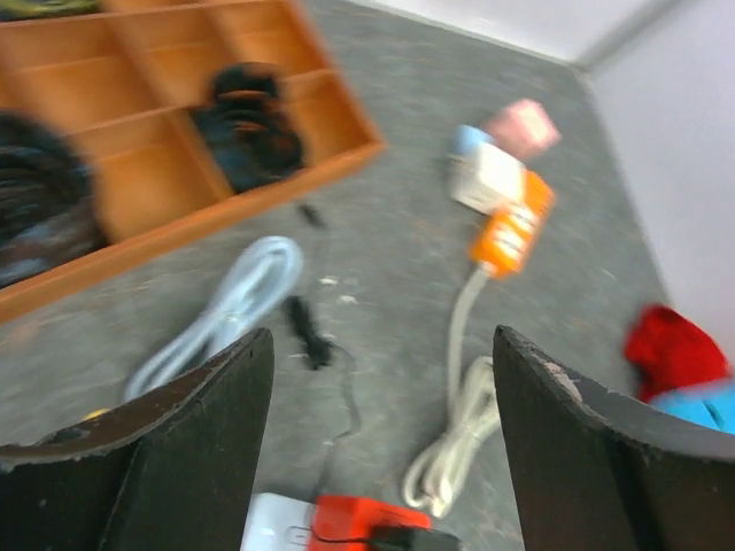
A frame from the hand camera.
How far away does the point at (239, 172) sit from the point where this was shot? ~38.1 centimetres
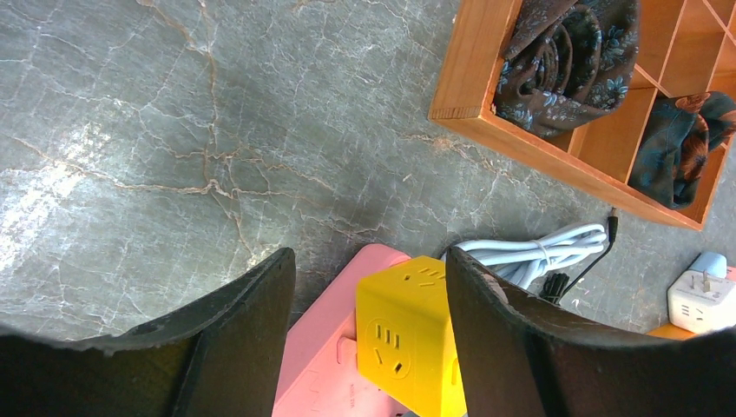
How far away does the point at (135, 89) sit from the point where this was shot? ~17.0 centimetres
